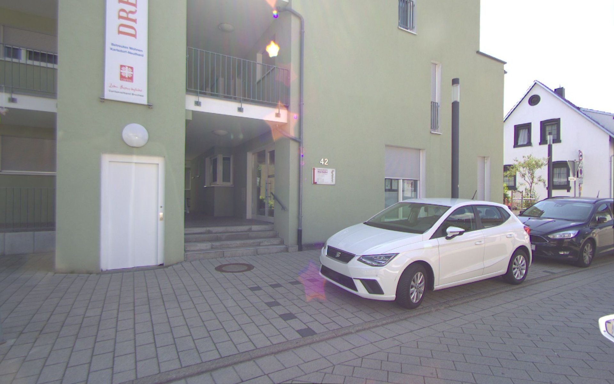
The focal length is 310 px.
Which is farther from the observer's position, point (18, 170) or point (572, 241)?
point (18, 170)

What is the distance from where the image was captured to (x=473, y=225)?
5.09m

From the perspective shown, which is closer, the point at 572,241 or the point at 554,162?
the point at 572,241

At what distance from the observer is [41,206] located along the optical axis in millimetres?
8979

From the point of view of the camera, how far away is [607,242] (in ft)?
25.0

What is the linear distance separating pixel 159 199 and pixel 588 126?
2496 centimetres

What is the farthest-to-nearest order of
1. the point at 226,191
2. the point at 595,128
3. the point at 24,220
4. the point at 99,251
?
the point at 595,128, the point at 226,191, the point at 24,220, the point at 99,251

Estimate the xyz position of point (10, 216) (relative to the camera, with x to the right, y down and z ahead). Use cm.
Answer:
(-825, 58, 868)

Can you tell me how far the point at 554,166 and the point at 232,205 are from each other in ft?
72.2

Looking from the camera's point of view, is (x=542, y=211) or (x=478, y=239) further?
(x=542, y=211)

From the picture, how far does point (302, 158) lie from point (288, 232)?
188cm

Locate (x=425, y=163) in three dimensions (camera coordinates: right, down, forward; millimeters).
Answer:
(3917, -1010, 10602)

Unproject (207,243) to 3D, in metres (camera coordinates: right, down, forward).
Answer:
(-2.39, 1.11, 7.36)

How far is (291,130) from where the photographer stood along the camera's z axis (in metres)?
8.09

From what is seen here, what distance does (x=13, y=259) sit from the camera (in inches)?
265

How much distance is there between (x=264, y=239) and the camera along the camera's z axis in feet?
26.4

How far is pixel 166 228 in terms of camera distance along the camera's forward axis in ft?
21.8

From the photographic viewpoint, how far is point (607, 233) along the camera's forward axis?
7.59m

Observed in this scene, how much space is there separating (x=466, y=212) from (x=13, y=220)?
11290mm

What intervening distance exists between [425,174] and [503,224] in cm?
521

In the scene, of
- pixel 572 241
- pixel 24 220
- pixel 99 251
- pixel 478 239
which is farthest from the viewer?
pixel 24 220

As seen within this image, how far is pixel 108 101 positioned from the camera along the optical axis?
20.1 ft

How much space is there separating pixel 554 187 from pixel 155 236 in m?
24.7
